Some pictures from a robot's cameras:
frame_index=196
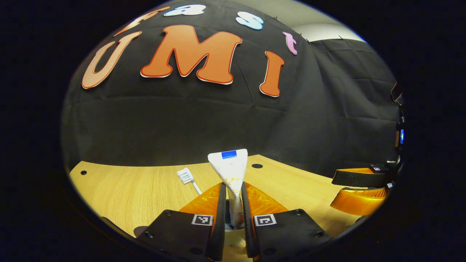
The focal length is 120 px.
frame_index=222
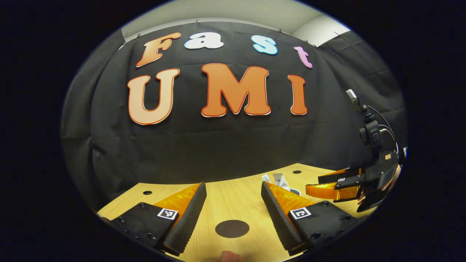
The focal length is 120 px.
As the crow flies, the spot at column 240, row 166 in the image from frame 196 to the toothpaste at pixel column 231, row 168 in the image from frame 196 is 1 cm.
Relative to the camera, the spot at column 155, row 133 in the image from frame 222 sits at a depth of 48 cm.
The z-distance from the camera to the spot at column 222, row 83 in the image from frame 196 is 44 cm.
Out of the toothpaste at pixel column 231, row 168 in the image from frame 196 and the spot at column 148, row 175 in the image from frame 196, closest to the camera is the toothpaste at pixel column 231, row 168 in the image from frame 196.
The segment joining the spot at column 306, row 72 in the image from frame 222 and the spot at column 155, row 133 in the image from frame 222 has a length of 118 cm.
